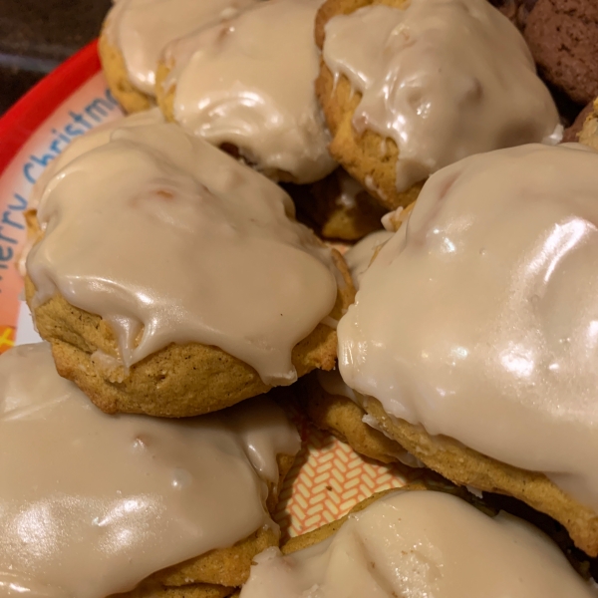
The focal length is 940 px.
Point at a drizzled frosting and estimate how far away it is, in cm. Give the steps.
Pixel: (182, 250)
Opposite edges: (45, 193), (329, 310)
Size in the image = √((329 − 45)² + (310 − 193)²) = 307 px
Physical size ≈ 6.7 cm
Depth = focal length × physical size ÷ size in the image = 940 × 6.7 ÷ 307 = 20.5 cm
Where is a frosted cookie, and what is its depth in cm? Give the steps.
Pixel: (417, 554)
Opposite edges: (255, 560), (560, 554)
Size in the image = √((560 − 255)² + (560 − 554)²) = 305 px
Physical size ≈ 6.1 cm
Depth = focal length × physical size ÷ size in the image = 940 × 6.1 ÷ 305 = 18.8 cm
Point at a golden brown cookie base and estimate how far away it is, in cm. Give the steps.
Pixel: (168, 366)
Opposite edges: (55, 360), (333, 363)
Size in the image = √((333 − 55)² + (363 − 360)²) = 278 px
Physical size ≈ 6.0 cm
Depth = focal length × physical size ÷ size in the image = 940 × 6.0 ÷ 278 = 20.3 cm
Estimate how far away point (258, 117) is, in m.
0.24
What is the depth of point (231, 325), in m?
0.20
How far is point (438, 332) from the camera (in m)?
0.19
